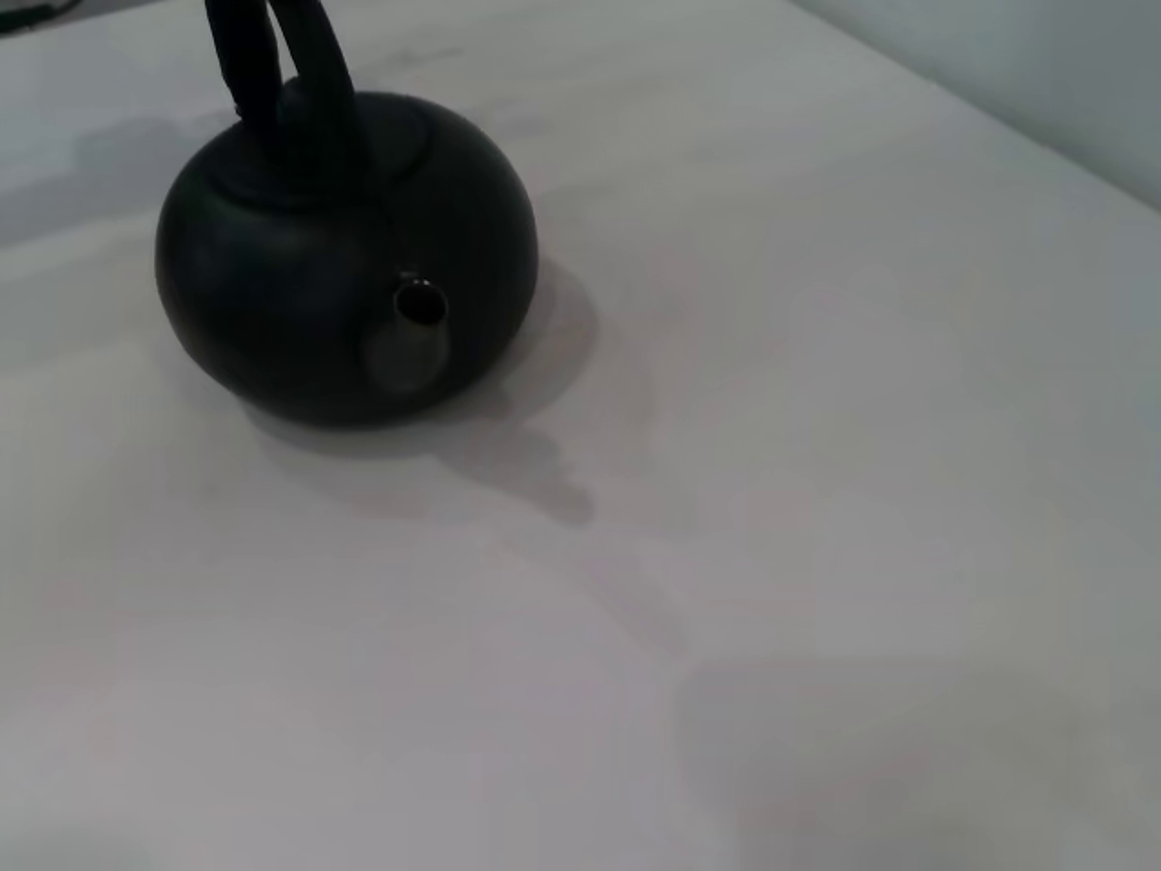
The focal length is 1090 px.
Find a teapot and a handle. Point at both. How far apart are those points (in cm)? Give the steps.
Teapot: at (347, 254), depth ≈ 34.2 cm
Handle: at (320, 82), depth ≈ 31.8 cm
Gap in the image plane ≈ 4.5 cm
Depth gap = 34.2 − 31.8 = 2.4 cm
Distance = √(gap in the image plane² + depth gap²) = √(4.5² + 2.4²) = 5.1 cm
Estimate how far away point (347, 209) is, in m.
0.344
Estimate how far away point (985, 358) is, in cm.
39.7
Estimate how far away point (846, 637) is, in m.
0.317
